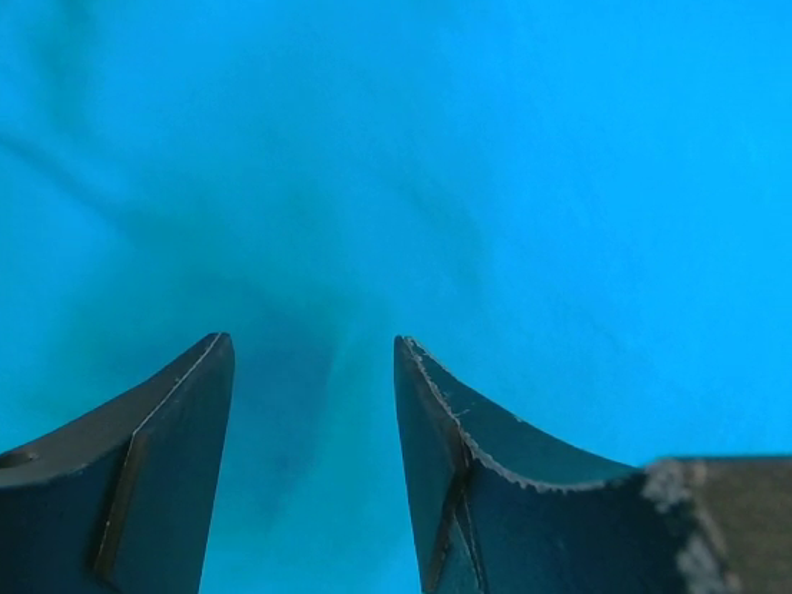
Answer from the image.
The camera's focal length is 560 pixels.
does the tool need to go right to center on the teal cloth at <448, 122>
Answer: Yep
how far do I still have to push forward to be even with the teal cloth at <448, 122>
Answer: 78mm
